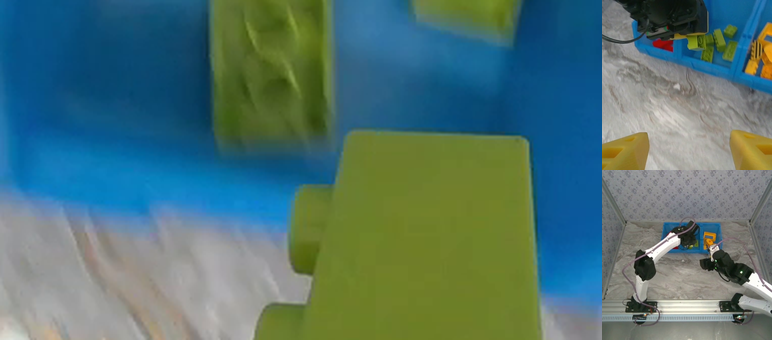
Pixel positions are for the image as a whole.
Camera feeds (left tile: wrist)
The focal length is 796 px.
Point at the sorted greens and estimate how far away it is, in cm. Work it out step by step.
Location: (272, 18)
Edge pixels: (210, 24), (329, 24)
Apparent span = 329 - 210 = 119 px
Physical span ~ 3.2 cm
Distance = focal length * physical span / apparent span = 796 * 3.2 / 119 = 21.4 cm
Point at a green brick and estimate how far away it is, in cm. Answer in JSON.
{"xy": [417, 327], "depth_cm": 6.2}
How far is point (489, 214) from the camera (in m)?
0.073
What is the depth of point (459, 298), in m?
0.064
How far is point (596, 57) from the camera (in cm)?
21.1
